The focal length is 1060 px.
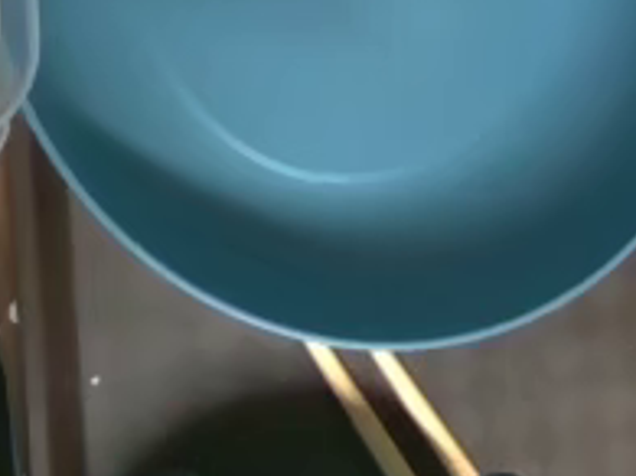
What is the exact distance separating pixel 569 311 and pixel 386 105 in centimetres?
8.6

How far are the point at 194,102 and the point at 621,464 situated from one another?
0.566 ft

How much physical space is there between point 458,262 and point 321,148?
0.05 meters

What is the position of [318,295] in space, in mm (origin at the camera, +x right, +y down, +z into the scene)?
(0, 14, 271)

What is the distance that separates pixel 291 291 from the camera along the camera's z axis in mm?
269

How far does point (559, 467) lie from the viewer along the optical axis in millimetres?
327

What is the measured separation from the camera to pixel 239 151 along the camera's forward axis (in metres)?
0.29

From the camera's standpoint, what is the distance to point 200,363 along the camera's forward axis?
0.965 feet

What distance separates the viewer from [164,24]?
288 mm

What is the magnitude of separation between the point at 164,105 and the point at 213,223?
0.04m

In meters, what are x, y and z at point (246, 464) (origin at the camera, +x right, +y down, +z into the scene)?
(-0.020, 0.062, 0.298)

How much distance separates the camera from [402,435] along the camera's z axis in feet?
1.02

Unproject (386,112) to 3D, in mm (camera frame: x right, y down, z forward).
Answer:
(20, -37, 308)

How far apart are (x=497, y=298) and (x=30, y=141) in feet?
0.42

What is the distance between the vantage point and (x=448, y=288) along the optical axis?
0.923 ft

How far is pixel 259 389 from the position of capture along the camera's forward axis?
0.30m

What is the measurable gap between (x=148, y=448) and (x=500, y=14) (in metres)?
0.16

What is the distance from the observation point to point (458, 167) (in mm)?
311
